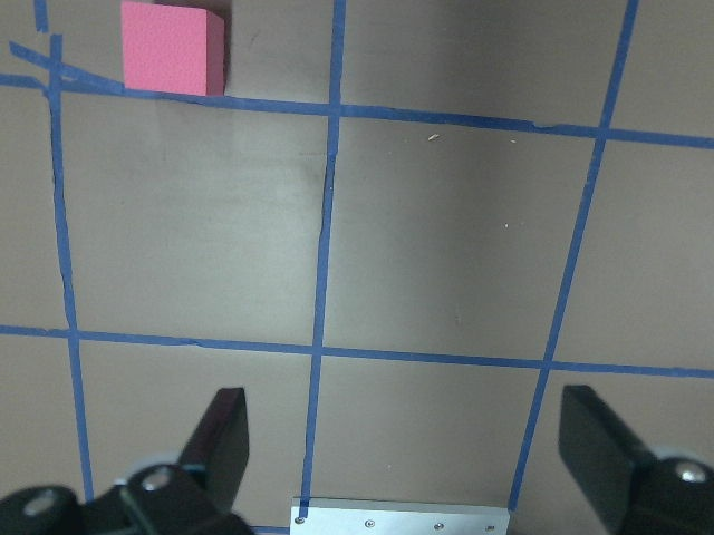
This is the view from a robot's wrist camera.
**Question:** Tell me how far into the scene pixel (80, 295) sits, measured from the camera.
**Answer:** Approx. 499 millimeters.

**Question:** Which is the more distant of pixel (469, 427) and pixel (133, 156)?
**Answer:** Pixel (469, 427).

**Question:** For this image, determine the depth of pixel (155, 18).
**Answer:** Approx. 367 millimeters.

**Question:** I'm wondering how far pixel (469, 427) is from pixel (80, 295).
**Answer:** Approx. 418 millimeters.

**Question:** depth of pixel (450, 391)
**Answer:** Approx. 552 millimeters.

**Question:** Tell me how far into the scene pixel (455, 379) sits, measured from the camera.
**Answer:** Approx. 546 millimeters.

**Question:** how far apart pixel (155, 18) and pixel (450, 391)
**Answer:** Approx. 431 millimeters.

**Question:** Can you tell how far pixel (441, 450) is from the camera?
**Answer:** Approx. 578 millimeters.

